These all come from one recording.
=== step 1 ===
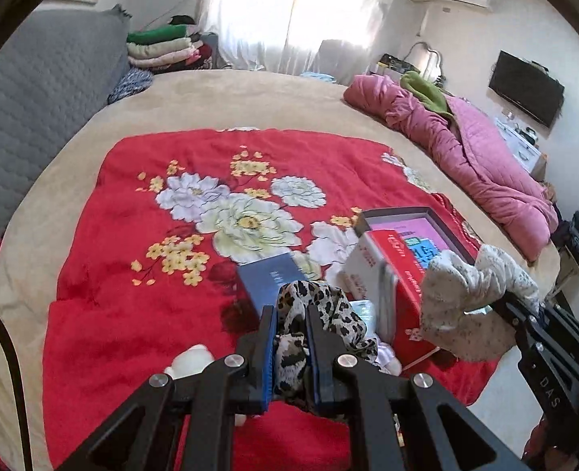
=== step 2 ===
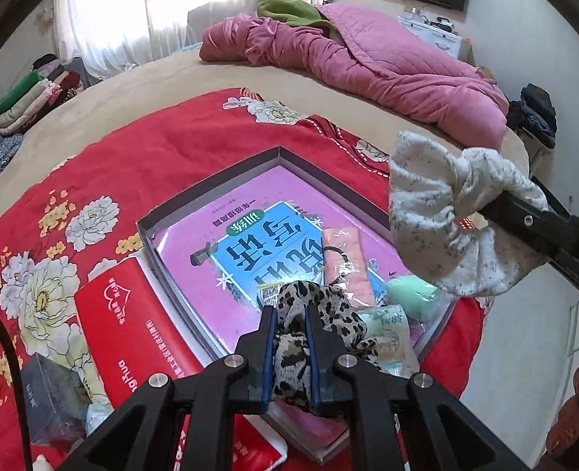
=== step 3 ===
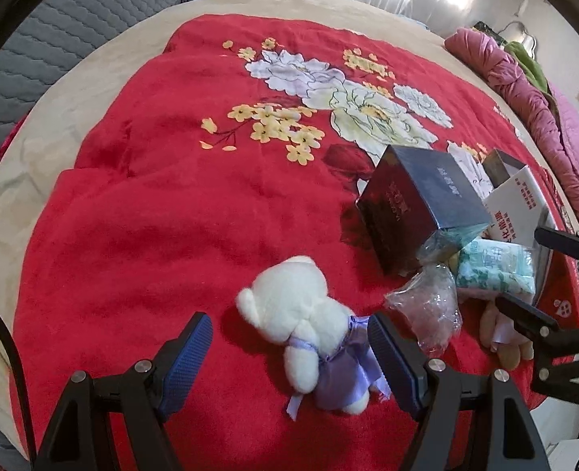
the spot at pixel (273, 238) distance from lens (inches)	6.6
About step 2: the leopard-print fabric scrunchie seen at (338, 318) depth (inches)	4.6
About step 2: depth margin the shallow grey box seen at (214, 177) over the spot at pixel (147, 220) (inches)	1.8
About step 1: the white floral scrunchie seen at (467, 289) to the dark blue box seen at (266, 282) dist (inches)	8.0
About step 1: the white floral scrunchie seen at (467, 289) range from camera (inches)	4.9
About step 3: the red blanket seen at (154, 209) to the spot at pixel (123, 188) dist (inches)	1.6
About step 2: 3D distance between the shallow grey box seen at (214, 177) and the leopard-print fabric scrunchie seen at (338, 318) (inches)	9.9
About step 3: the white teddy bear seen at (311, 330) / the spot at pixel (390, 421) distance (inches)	3.4
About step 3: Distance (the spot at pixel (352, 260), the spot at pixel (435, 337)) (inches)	3.2
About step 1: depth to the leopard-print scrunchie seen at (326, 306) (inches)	4.8
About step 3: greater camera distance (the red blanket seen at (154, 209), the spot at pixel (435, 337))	red blanket seen at (154, 209)
